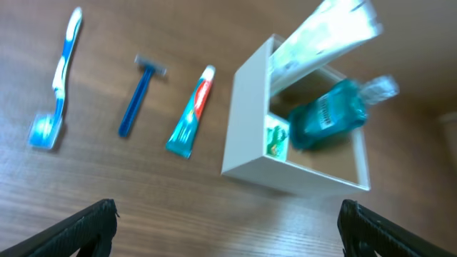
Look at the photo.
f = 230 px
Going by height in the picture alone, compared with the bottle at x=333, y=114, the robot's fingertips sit lower.
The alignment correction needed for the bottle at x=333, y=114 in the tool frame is 15.7 cm to the right and 6.1 cm down.
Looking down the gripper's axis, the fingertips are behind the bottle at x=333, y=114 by 25.1 cm.
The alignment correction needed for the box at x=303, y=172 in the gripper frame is 9.0 cm to the right and 9.7 cm down.
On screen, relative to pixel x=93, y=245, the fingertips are higher.
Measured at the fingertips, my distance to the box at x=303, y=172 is 20.6 cm.
